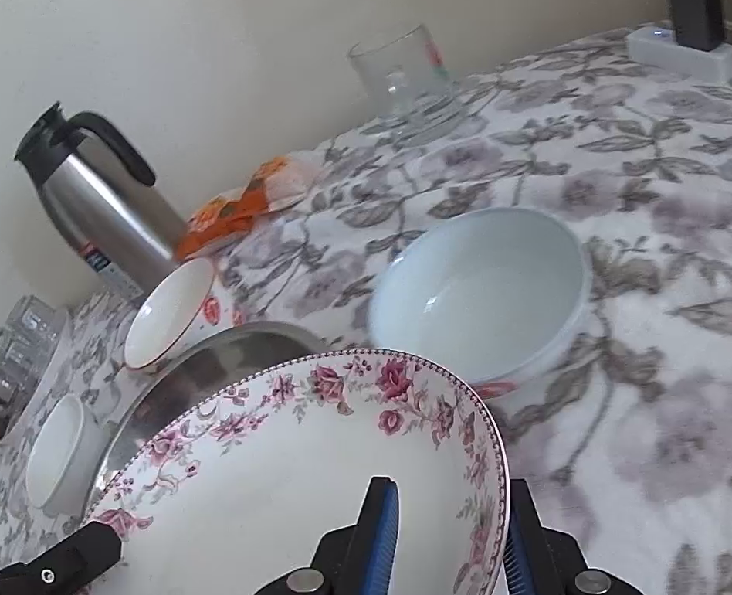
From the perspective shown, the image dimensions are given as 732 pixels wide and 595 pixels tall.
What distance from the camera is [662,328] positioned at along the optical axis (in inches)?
8.44

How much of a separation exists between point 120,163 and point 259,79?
20.7 cm

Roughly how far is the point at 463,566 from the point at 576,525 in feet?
0.319

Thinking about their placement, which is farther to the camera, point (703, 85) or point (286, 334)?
point (703, 85)

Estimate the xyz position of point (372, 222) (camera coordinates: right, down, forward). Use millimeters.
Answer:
(5, -64, 402)

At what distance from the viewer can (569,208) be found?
30.4cm

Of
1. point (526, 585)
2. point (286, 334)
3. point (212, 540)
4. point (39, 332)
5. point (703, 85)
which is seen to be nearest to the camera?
point (526, 585)

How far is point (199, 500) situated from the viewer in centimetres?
19.0

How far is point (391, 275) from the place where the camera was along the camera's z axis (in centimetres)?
26.8

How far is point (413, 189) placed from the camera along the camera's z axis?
414mm

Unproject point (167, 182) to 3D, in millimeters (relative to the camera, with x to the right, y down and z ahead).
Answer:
(-300, -177, 656)

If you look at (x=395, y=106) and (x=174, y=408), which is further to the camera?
(x=395, y=106)

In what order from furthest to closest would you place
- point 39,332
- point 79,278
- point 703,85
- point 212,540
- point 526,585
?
point 79,278 → point 39,332 → point 703,85 → point 212,540 → point 526,585

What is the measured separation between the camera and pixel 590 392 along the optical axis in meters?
0.215

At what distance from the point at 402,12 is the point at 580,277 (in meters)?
0.478

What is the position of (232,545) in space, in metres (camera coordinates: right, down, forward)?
(-0.059, 0.098, 0.171)

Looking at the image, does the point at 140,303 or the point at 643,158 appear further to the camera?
the point at 140,303

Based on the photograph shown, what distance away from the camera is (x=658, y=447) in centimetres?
17.9

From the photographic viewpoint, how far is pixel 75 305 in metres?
0.785

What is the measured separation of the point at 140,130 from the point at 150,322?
0.342 metres

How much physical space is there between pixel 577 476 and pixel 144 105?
0.667m

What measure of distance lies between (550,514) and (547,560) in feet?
0.431

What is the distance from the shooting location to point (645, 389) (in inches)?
7.87
